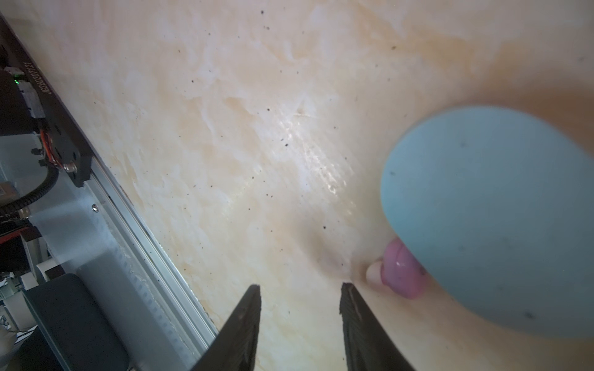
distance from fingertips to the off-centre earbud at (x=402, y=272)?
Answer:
Around 45 mm.
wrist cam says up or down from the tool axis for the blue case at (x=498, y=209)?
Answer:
Up.
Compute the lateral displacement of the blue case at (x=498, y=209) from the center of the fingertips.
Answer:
46 mm to the right.
